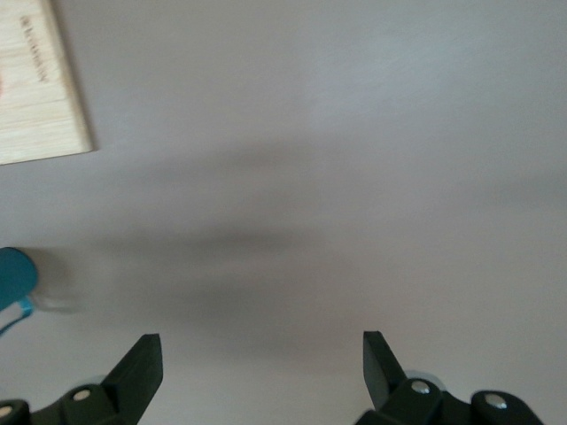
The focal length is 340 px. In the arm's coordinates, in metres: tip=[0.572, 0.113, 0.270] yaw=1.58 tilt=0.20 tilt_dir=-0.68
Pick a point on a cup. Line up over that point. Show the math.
Cup: at (13, 275)
Spot straight below the gripper: (302, 204)
Offset right in the image ≈ -0.373 m
Offset up in the image ≈ -0.091 m
Image right, in the arm's axes = (cos(yaw), sin(yaw)) = (cos(1.58), sin(1.58)) = (-0.009, 1.000)
Image up, in the arm's axes = (-sin(yaw), cos(yaw)) = (-1.000, -0.009)
Move = offset right × image right + offset up × image up = -0.373 × (-0.009, 1.000) + (-0.091) × (-1.000, -0.009) = (0.094, -0.372) m
New position = tip + move = (0.572, 0.113) + (0.094, -0.372) = (0.666, -0.259) m
Length of the move = √(0.094² + (-0.372)²) = 0.384 m
Lined up before moving (within 0.02 m)? 0.384 ≥ 0.02, so no
